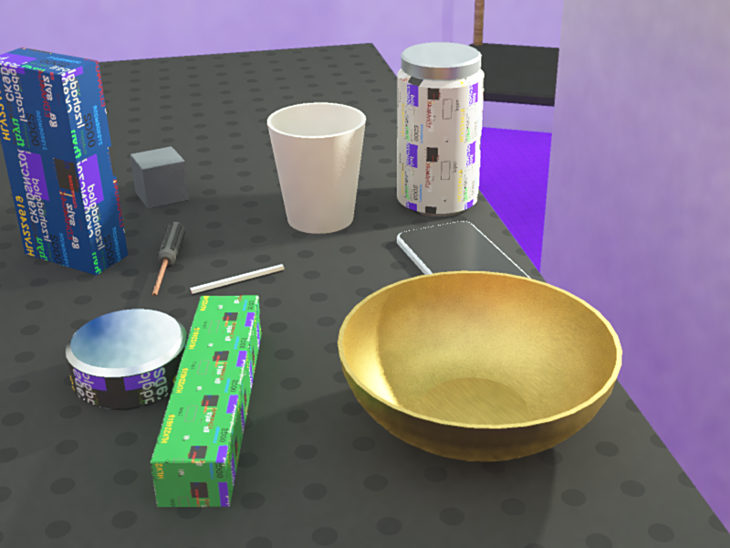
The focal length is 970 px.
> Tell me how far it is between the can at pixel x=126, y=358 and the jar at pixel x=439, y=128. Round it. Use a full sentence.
The segment joining the can at pixel x=126, y=358 and the jar at pixel x=439, y=128 has a length of 0.37 metres.
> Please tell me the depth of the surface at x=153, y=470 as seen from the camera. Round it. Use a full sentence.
Seen from the camera, the surface at x=153, y=470 lies at a depth of 0.57 metres.
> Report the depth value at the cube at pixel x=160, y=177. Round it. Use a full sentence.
Seen from the camera, the cube at pixel x=160, y=177 lies at a depth of 0.95 metres.
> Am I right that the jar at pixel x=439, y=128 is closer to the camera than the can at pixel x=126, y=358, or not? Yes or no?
No.
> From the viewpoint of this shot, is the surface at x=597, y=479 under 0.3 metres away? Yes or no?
No.
